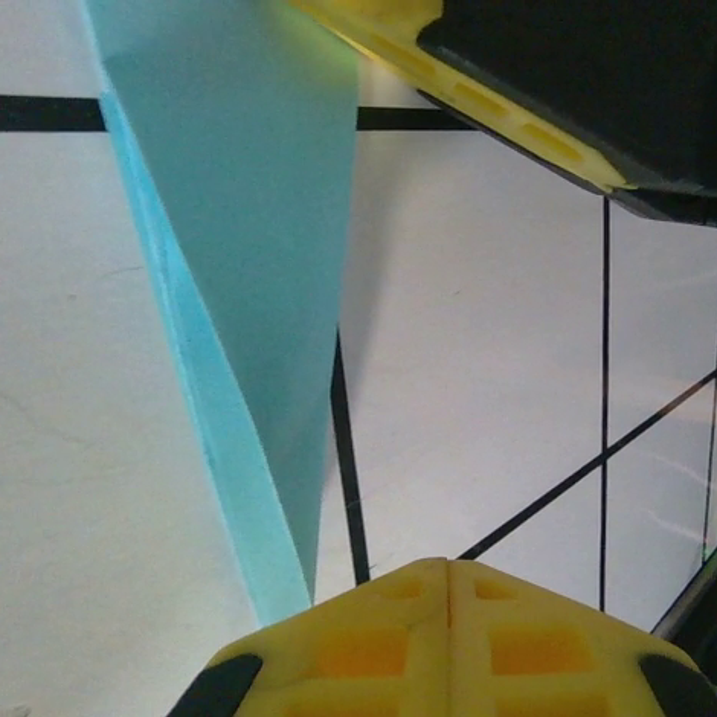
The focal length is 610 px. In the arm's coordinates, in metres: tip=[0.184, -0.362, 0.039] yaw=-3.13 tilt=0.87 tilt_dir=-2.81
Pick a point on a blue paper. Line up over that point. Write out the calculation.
Blue paper: pixel (229, 106)
Spot straight below the gripper: (323, 530)
Error right in the image ≈ -0.014 m
Error up in the image ≈ 0.072 m
Image right, in the arm's axes = (cos(yaw), sin(yaw)) = (cos(-3.13), sin(-3.13)) = (-1.000, -0.012)
Image up, in the arm's axes = (-sin(yaw), cos(yaw)) = (0.012, -1.000)
Move = error right · image right + error up · image up = -0.014 · (-1.000, -0.012) + 0.072 · (0.012, -1.000) = (0.015, -0.072) m
New position = tip + move = (0.184, -0.362) + (0.015, -0.072) = (0.199, -0.434) m
Distance to move = √(0.015² + (-0.072)²) = 0.074 m
Lined up to begin with (within 0.02 m)? 0.074 ≥ 0.02, so no
